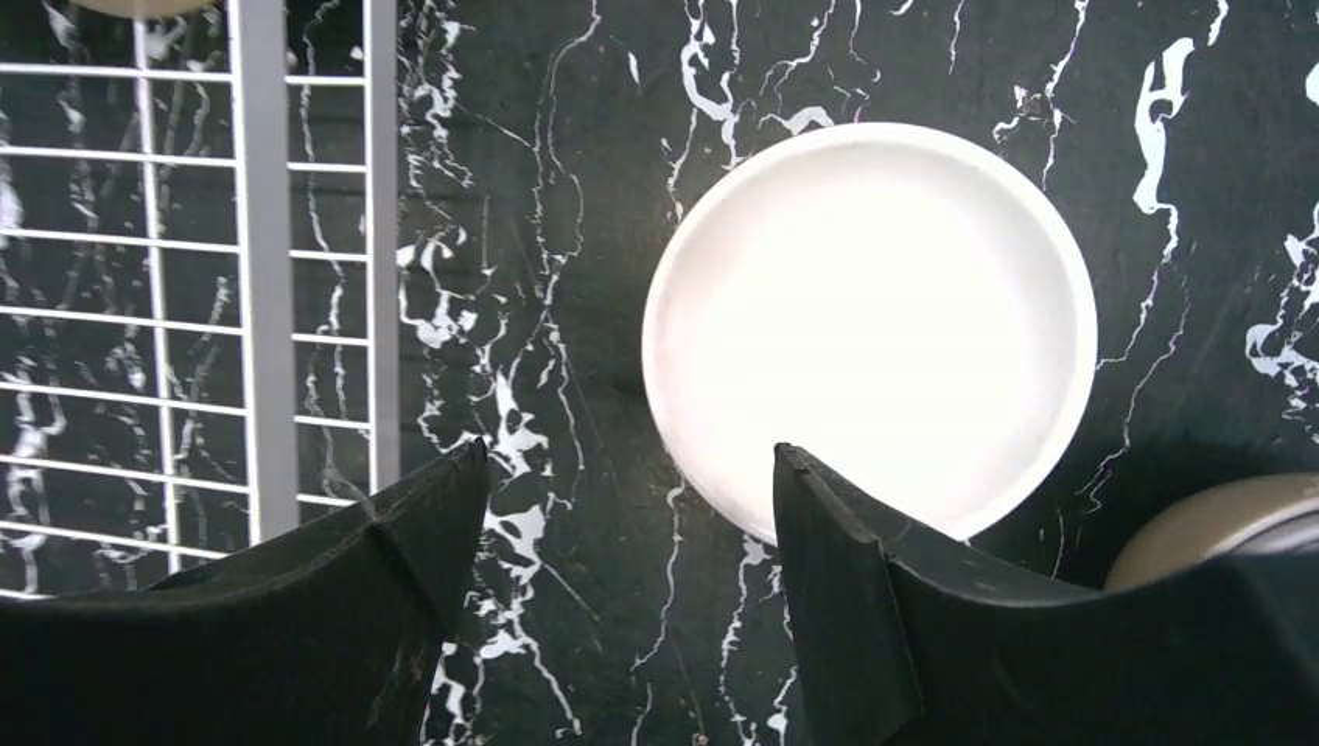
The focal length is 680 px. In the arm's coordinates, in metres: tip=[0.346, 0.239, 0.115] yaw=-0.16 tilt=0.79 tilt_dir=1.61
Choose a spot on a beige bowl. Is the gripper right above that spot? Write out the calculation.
Beige bowl: at (1234, 519)
Spot straight below the gripper: (657, 428)
Offset right in the image ≈ 0.151 m
Offset up in the image ≈ -0.021 m
Image right, in the arm's axes = (cos(yaw), sin(yaw)) = (cos(-0.16), sin(-0.16)) = (0.987, -0.159)
Image up, in the arm's axes = (-sin(yaw), cos(yaw)) = (0.159, 0.987)
Move = offset right × image right + offset up × image up = 0.151 × (0.987, -0.159) + (-0.021) × (0.159, 0.987) = (0.146, -0.045) m
New position = tip + move = (0.346, 0.239) + (0.146, -0.045) = (0.492, 0.194) m
Distance to move = √(0.146² + (-0.045)²) = 0.153 m
Lined up (within 0.02 m)? 0.153 ≥ 0.02, so no
